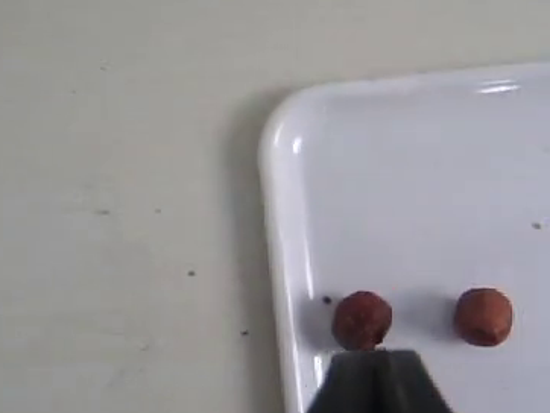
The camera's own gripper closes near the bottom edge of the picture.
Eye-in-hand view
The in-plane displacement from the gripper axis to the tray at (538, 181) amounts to 77 millimetres to the right and 36 millimetres down.
